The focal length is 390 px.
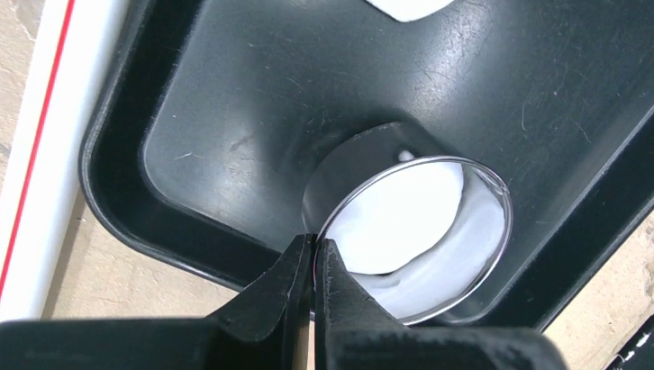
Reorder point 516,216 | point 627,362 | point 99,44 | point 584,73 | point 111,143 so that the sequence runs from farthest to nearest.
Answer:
point 627,362 > point 516,216 > point 584,73 > point 111,143 > point 99,44

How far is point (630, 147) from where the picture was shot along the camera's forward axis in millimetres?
192

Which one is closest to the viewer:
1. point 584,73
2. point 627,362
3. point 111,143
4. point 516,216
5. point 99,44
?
point 99,44

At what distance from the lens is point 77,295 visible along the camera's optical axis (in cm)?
20.3

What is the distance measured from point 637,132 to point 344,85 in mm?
153

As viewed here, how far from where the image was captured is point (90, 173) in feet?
0.52

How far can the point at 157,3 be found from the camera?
138 mm

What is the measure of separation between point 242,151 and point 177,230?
0.155 feet

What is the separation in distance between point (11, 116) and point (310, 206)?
137mm

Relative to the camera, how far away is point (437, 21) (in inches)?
6.53

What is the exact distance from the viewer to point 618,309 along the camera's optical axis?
0.24 meters

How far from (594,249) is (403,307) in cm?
11.1

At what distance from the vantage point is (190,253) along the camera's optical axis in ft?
0.58

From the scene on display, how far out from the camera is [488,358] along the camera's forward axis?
1.25 inches

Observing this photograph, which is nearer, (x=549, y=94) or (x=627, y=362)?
(x=549, y=94)

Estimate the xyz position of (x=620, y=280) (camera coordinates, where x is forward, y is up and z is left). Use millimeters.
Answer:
(229, -58, -179)

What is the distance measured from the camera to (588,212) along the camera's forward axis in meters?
0.20

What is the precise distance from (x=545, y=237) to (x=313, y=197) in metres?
0.14

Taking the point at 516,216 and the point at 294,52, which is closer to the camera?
the point at 294,52

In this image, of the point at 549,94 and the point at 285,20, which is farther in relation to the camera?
the point at 549,94

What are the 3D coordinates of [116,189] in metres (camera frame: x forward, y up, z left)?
(0.168, -0.002, 0.091)

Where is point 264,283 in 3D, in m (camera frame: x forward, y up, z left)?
(0.097, -0.024, 0.016)

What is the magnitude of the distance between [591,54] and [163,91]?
0.20 meters
